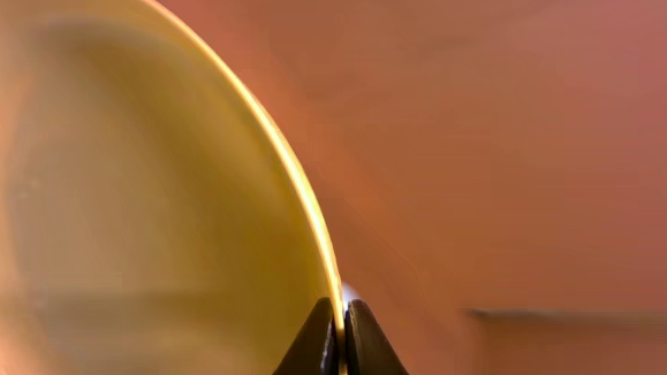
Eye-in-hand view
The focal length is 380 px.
Input: Depth to the surface at <651, 92>, please. Give it in millimetres. Answer in JSON.
Output: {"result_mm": 319}
Input: I'm trying to tell which is farther from the camera, the surface at <128, 320> or the surface at <439, 53>. Answer in JSON.
Output: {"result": "surface at <439, 53>"}
Input: How distant is the surface at <128, 320> from the surface at <651, 92> (millimetres)? Answer in JSON.
Output: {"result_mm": 417}
